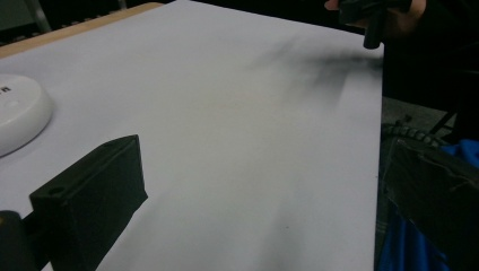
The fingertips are 3.6 inches off the work surface.
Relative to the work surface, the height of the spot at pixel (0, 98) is 1.2 inches.
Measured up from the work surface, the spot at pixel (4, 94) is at 1.2 inches.
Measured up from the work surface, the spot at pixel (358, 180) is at 0.0 inches.
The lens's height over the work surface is 6.8 inches.
